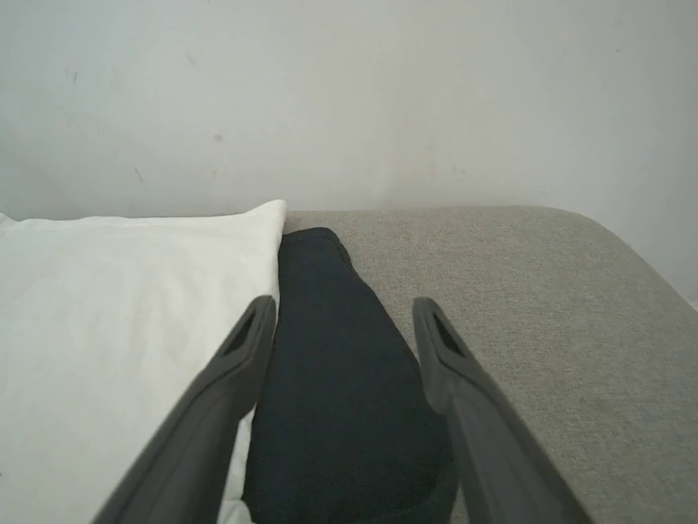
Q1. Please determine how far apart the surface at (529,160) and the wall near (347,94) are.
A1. 25.3 cm.

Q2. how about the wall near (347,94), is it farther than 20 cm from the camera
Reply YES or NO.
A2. YES.

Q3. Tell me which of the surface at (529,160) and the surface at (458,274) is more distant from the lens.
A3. The surface at (529,160).

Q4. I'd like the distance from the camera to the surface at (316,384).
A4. 20.1 cm.

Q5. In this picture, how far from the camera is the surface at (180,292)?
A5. 26.7 cm.

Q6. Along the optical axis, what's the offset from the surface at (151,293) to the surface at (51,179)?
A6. 22.6 cm.

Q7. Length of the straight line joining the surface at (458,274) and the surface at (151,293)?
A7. 23.9 cm.

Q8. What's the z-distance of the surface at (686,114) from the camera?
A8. 43.1 cm.

